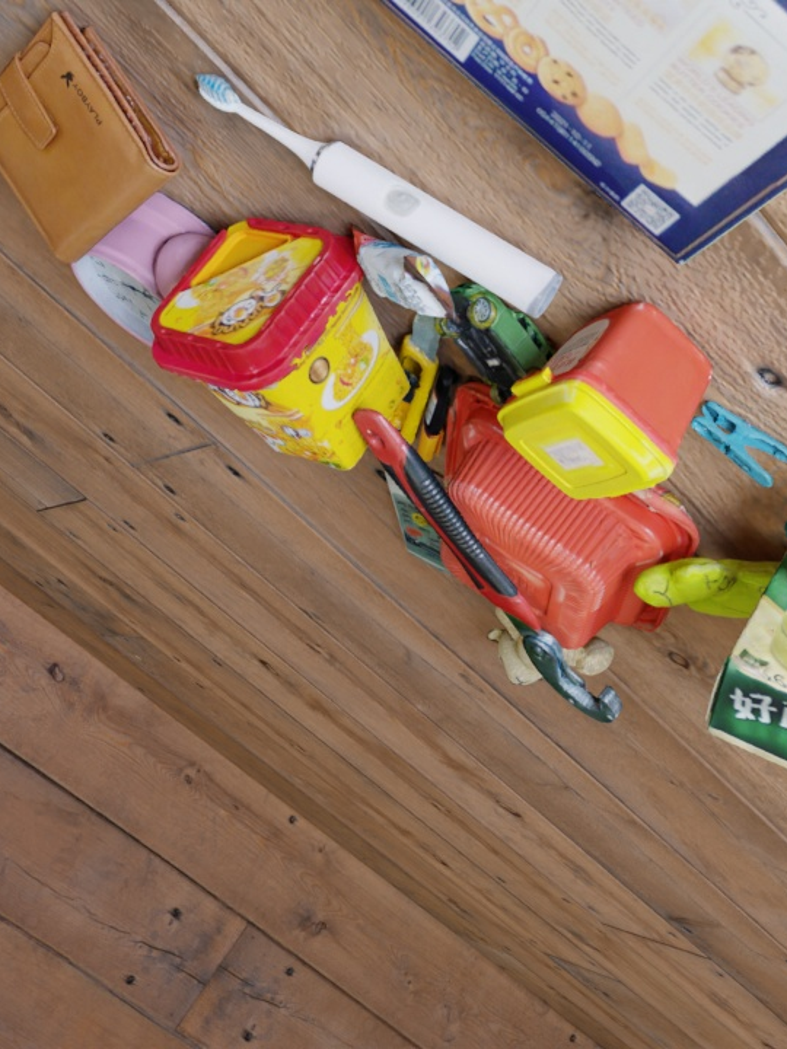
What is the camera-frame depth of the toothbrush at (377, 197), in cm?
70.0
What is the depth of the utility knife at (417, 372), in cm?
86.6
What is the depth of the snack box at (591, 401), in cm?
68.6
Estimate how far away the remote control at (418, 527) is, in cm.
104.4
